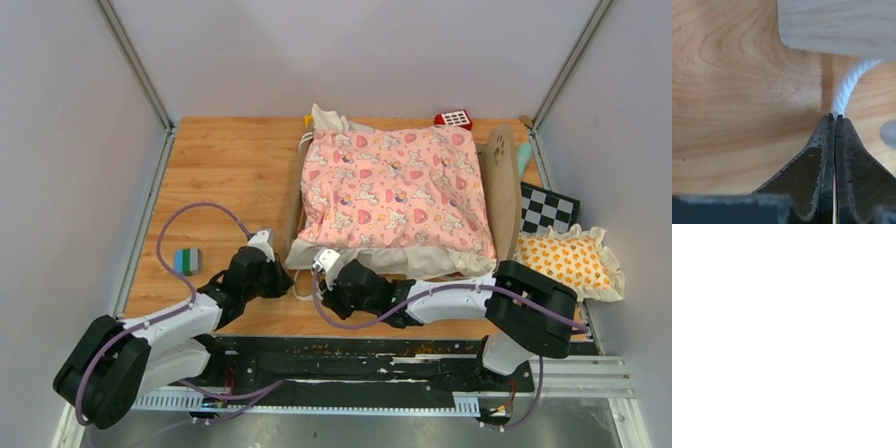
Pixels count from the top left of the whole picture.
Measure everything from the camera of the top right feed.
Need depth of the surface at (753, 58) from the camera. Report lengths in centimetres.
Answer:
14.1
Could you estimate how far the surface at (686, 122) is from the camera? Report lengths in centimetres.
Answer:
13.8
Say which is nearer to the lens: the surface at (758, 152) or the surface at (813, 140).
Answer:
surface at (813, 140)
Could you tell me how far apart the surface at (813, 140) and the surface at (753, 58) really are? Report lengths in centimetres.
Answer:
4.2
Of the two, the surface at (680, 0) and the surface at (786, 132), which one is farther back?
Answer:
surface at (786, 132)
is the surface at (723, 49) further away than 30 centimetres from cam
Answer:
no
